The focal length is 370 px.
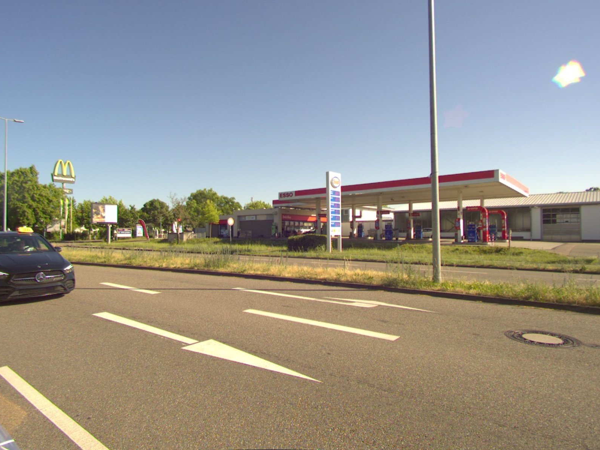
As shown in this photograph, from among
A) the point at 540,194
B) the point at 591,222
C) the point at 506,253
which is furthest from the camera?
the point at 540,194

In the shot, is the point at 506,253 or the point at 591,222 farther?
the point at 591,222

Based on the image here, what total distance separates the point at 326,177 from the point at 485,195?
2182cm

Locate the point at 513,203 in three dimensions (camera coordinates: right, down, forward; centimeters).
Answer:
(2849, -278, 5254)

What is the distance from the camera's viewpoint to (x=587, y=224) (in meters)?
46.6

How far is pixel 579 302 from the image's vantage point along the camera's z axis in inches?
280

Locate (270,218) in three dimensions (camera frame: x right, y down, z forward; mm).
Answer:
(-4351, -998, 54805)

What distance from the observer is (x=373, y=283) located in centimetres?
946

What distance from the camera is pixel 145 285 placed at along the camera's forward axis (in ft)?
33.3

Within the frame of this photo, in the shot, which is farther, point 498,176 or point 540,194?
point 540,194

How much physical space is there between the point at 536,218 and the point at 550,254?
90.4ft

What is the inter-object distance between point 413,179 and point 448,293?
28314 millimetres

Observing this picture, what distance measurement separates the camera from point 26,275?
777 centimetres

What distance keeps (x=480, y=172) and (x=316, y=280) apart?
2642 cm

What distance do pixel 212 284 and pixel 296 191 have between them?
110 feet

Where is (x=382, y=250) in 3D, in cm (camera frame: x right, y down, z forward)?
(701, 210, 3270)

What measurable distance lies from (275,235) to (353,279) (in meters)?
42.6

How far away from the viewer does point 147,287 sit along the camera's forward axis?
1003 centimetres

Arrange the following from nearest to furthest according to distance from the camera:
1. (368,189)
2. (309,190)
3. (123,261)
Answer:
(123,261) → (368,189) → (309,190)

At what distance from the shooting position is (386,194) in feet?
131

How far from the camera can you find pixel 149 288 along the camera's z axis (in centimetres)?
962

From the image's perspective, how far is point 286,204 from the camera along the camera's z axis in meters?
52.6

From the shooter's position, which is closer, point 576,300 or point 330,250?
point 576,300
